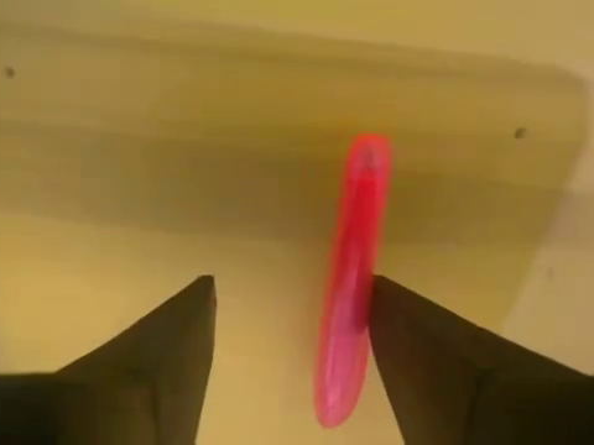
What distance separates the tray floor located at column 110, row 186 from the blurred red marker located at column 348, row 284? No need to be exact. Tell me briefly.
Roughly 7 cm.

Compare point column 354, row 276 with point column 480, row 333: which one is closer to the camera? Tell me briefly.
The nearer one is point column 480, row 333.

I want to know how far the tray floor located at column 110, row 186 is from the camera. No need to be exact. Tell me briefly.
11 cm from the camera.

